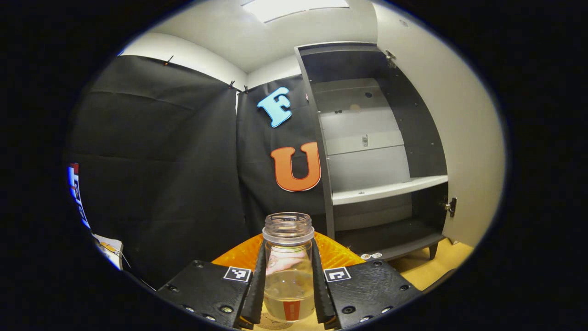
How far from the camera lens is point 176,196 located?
1.916 ft

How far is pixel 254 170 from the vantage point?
0.94 meters

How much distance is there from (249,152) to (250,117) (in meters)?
0.32

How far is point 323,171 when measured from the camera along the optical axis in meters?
0.30

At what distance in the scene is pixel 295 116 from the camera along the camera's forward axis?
918 mm

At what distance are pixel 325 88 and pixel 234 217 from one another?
995 mm

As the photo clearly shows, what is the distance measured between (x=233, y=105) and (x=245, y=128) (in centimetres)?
27.2

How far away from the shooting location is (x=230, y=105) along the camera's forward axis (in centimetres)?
98.8

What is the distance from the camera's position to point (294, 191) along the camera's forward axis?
0.81m

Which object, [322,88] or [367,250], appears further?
[322,88]

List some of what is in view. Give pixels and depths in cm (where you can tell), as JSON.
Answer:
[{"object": "round coaster", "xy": [271, 324]}, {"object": "cabinet", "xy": [367, 151], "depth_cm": 53.3}, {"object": "white shelf", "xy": [390, 189], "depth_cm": 28.4}]

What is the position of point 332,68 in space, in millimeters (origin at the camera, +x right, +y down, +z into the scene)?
(181, -506, 497)

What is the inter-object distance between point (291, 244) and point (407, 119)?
2.016ft

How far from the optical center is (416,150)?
1.285ft

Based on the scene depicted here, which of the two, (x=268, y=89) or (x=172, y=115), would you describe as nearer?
(x=172, y=115)

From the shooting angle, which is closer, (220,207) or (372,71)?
(372,71)

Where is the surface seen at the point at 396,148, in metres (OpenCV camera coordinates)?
(0.436, -0.093, 0.501)

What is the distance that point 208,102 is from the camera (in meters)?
0.82
